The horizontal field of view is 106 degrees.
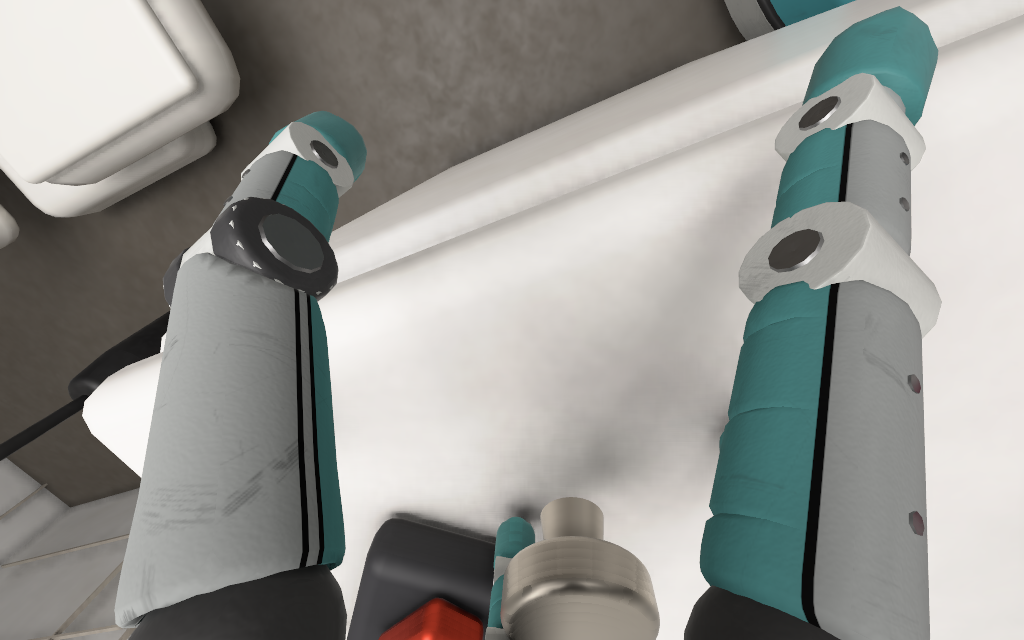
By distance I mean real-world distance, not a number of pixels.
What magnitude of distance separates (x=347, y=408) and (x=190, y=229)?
1.288m

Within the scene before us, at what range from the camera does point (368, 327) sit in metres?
0.154

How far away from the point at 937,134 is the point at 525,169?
144 millimetres

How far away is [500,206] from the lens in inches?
7.33

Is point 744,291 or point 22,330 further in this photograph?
point 22,330

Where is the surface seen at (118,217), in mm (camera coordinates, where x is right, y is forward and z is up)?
(-1112, 1107, 290)

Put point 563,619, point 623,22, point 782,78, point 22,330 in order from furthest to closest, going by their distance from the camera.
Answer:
point 22,330 → point 623,22 → point 782,78 → point 563,619

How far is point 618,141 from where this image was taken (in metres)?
0.176

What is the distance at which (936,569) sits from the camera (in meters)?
0.192

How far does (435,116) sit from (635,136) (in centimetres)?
88.7

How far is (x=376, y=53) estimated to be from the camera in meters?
0.879

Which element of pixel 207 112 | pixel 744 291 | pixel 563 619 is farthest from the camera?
pixel 207 112

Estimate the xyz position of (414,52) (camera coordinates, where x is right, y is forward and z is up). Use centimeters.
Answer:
(-21.7, 87.3, 59.5)

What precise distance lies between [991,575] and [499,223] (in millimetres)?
292

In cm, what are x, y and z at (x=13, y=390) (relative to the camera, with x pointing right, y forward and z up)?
(-185.2, 145.7, -26.2)

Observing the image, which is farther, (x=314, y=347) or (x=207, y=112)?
(x=207, y=112)

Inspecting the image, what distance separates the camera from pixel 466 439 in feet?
0.578

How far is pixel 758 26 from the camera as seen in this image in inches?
27.80

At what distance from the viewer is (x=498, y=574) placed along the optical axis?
0.515ft

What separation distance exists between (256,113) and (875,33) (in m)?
1.208

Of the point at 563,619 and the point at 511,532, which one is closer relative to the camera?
the point at 563,619

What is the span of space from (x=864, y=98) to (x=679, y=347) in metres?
0.095

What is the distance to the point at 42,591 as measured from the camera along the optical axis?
126.8cm
